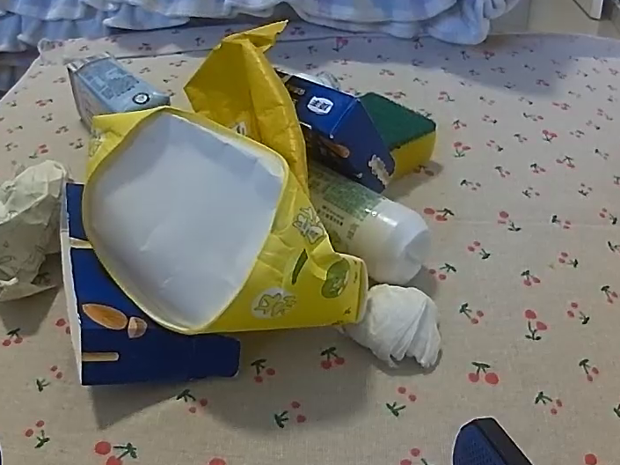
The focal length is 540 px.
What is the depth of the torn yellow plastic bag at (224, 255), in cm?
20.2
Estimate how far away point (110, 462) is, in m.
0.199
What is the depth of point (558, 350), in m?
0.216
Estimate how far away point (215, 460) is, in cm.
19.8
